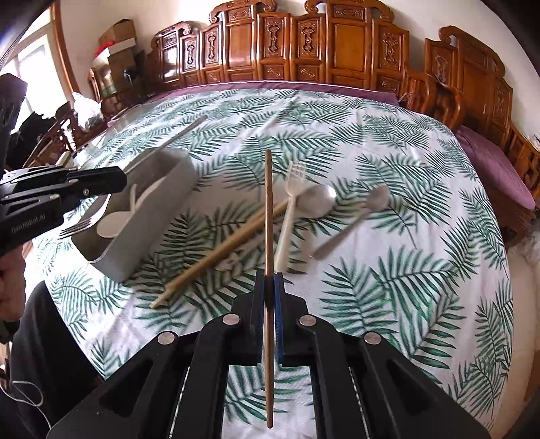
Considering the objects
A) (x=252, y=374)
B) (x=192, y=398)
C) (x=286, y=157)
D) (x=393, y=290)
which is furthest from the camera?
(x=286, y=157)

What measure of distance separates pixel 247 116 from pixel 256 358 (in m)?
0.499

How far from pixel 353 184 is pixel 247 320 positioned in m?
0.252

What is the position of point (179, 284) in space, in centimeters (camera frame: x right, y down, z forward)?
(-9.7, 6.1, 20.6)

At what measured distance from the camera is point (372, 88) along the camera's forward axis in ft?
2.916

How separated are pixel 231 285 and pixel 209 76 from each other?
63.83 inches

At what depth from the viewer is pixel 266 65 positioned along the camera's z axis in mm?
1039

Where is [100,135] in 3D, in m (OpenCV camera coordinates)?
(-0.773, -0.425, 0.650)

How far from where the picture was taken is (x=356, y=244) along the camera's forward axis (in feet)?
0.715

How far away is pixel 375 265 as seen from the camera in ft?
0.656

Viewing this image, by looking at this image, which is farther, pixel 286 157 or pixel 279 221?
pixel 286 157

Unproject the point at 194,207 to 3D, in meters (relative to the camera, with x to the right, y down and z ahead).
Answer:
(-0.104, -0.028, 0.276)

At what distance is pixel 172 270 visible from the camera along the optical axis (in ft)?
0.719

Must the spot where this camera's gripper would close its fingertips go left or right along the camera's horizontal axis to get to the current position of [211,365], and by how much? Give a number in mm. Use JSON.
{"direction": "left", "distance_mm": 20}

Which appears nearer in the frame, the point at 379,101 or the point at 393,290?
the point at 393,290

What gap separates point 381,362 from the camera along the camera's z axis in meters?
0.052

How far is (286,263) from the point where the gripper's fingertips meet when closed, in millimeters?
83

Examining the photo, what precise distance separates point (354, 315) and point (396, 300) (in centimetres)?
5.0

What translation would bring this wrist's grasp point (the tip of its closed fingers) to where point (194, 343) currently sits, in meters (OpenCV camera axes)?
(-0.031, 0.010, -0.059)

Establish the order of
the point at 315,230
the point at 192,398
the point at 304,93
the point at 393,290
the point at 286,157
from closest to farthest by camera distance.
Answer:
the point at 192,398, the point at 393,290, the point at 315,230, the point at 286,157, the point at 304,93

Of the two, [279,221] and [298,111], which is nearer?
[279,221]

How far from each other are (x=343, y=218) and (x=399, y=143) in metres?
0.263

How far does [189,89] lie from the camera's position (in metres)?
1.221

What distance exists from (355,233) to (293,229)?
7.3cm

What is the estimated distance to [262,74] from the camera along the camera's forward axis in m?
1.096

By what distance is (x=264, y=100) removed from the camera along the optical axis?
0.515 m

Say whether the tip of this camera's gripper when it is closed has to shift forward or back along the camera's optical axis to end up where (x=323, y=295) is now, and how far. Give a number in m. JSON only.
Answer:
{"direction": "forward", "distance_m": 0.059}
